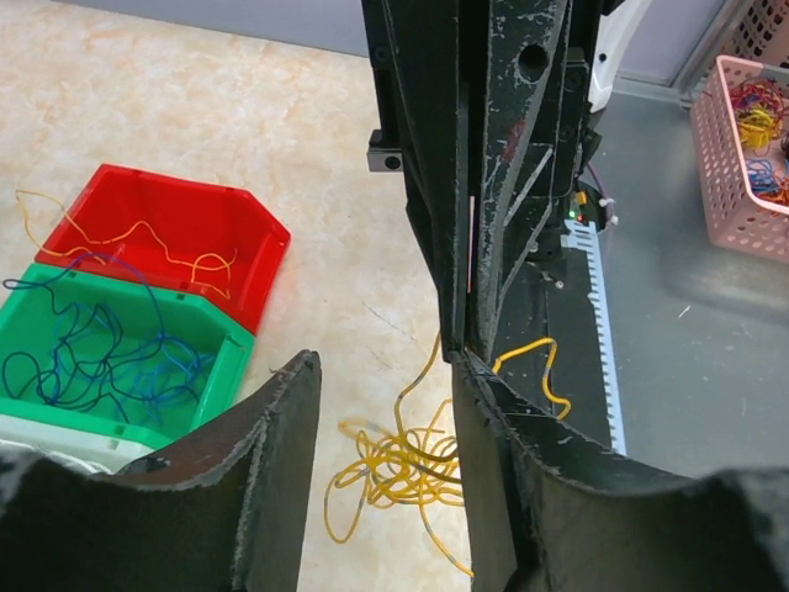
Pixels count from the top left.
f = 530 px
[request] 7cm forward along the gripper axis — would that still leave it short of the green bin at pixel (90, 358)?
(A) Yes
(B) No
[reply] A
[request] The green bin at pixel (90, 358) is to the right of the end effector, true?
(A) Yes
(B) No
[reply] B
